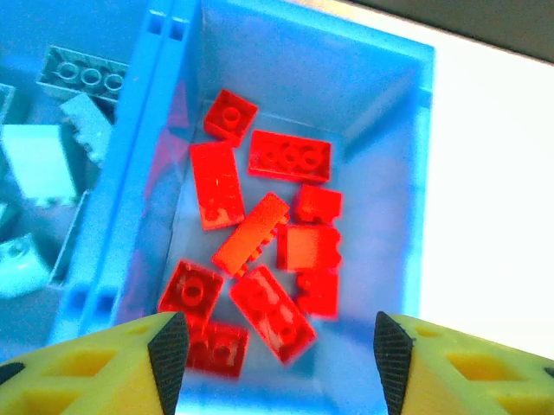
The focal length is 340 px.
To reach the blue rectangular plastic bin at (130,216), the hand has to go left.
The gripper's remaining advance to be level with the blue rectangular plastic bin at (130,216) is 6.2 cm.
